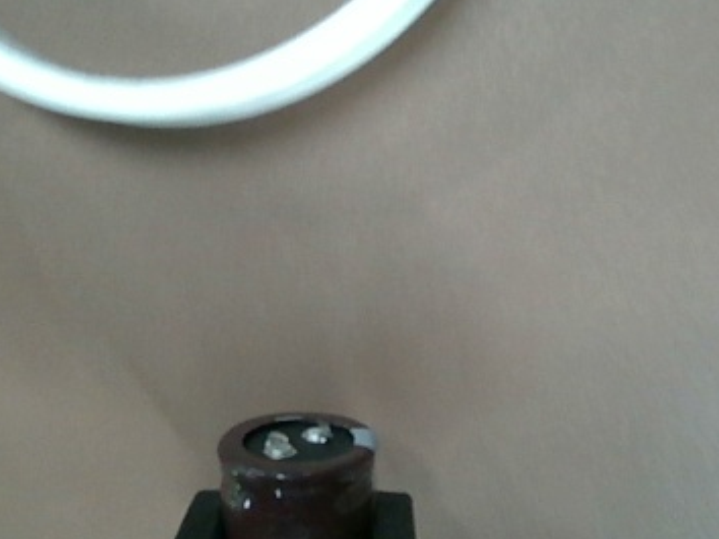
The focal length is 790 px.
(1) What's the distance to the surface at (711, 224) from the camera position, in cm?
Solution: Its depth is about 17 cm.
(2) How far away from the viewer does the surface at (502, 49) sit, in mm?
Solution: 174 mm from the camera.
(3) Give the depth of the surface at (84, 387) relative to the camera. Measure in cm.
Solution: Around 20 cm.
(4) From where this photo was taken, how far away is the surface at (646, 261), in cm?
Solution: 18 cm from the camera.
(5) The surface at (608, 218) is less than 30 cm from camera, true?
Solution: yes
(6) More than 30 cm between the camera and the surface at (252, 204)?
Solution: no
